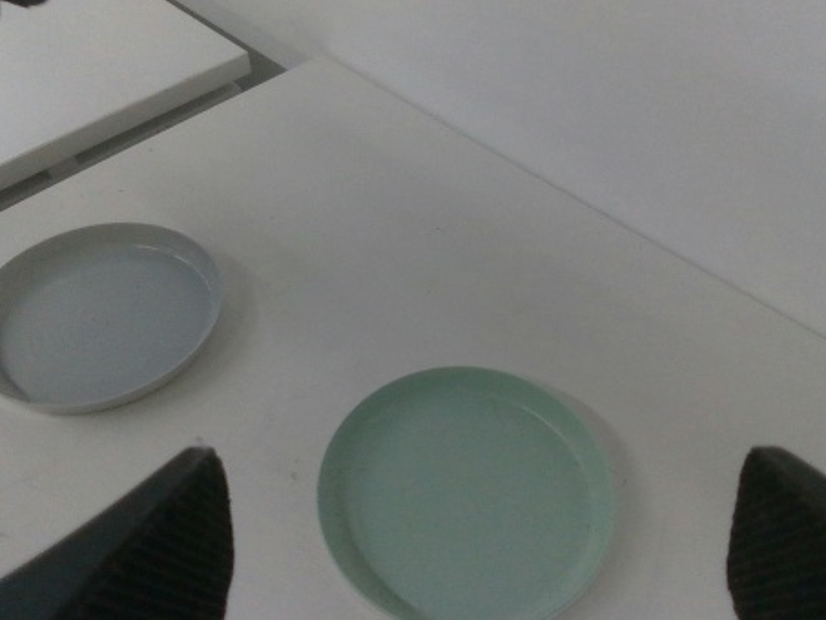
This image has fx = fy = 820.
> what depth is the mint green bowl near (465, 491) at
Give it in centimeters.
53.5 cm.
